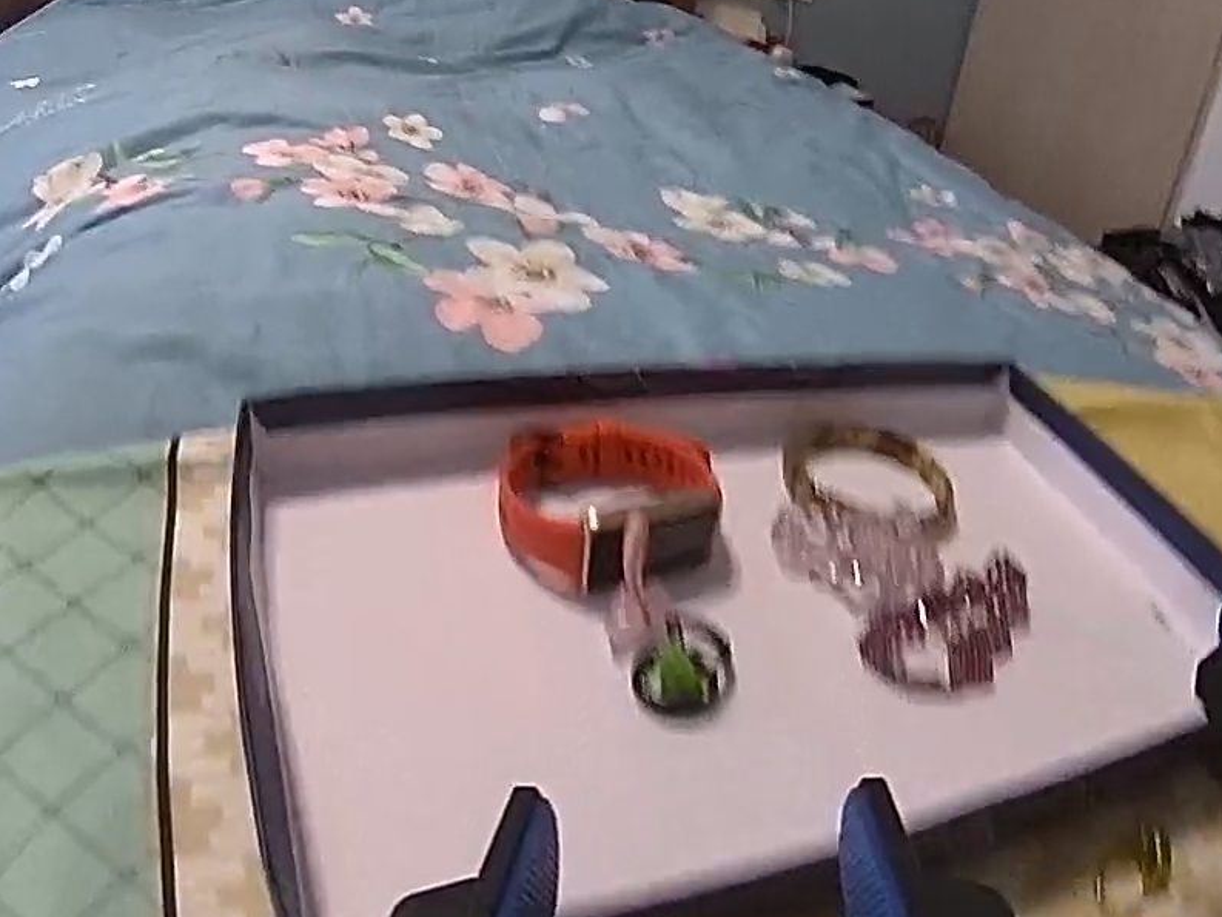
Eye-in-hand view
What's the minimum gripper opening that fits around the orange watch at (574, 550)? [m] roughly 0.063 m
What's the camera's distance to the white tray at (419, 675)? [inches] roughly 9.2 in
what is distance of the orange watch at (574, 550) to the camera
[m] roughly 0.256 m
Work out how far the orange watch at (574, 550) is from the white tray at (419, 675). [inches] roughly 2.1 in
